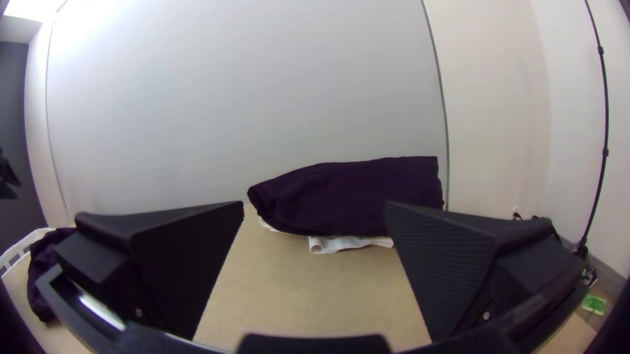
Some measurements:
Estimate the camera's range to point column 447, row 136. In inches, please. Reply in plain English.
Measured from the camera, point column 447, row 136 is 29.0 inches away.
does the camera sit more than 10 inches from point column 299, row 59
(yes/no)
Yes.
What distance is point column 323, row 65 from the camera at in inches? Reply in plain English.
From the lens, point column 323, row 65 is about 25.1 inches away.
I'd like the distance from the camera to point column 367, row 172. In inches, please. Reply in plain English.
Along the camera's viewing axis, point column 367, row 172 is 15.0 inches out.
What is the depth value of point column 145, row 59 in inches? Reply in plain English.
In camera coordinates, point column 145, row 59 has a depth of 22.5 inches.
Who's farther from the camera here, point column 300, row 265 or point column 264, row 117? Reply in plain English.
Of point column 300, row 265 and point column 264, row 117, the camera is farther from point column 264, row 117.
